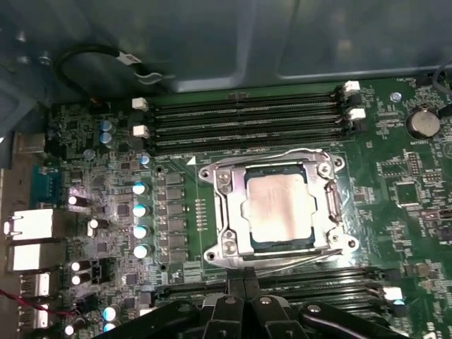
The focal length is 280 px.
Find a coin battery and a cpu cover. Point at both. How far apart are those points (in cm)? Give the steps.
Coin battery: pixel (422, 121), depth ≈ 19.9 cm
Cpu cover: pixel (234, 229), depth ≈ 18.3 cm
Offset in the image plane ≈ 15.4 cm
Depth offset = 19.9 − 18.3 = 1.6 cm
Total distance = √(offset in the image plane² + depth offset²) = √(15.4² + 1.6²) = 15.5 cm
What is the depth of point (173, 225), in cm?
18.3
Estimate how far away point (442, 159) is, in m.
0.199
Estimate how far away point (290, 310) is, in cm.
10.5
